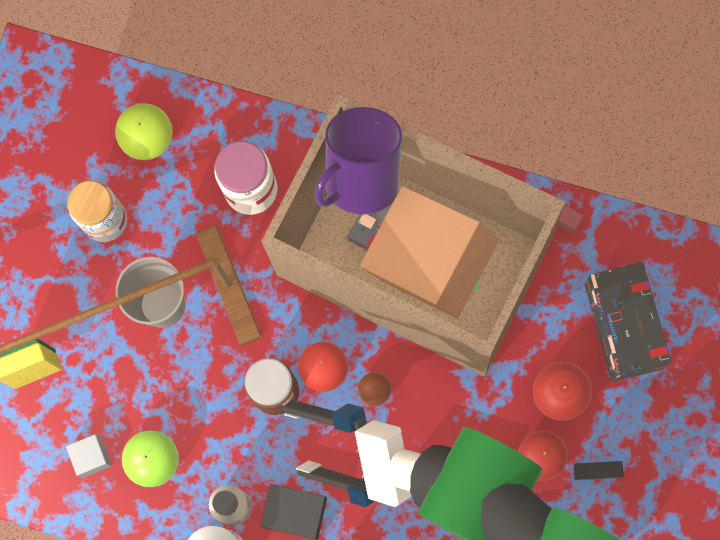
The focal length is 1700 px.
Operator: Depth to the spot at pixel x=271, y=262, please.
A) 3.90 m B) 2.13 m
Robot: B
Operator: Using depth, how far is the sponge seen at x=28, y=363 from the block seen at x=598, y=470?
A) 1.57 m B) 0.33 m C) 0.15 m D) 0.72 m
Robot: D
Operator: From the viewpoint of this shot, is the jar seen at x=245, y=177 under 3 m away?
A) No B) Yes
Robot: B
Operator: How far from the camera would you say the sponge seen at x=28, y=363 is?
A) 4.01 m B) 1.06 m C) 0.55 m D) 2.06 m
Robot: D
